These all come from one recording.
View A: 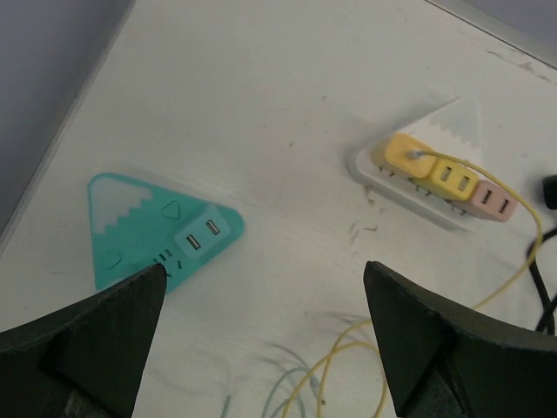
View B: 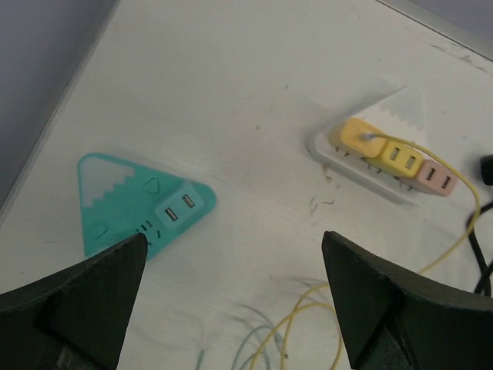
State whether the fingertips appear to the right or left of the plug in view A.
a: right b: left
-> b
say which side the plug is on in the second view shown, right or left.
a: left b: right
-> b
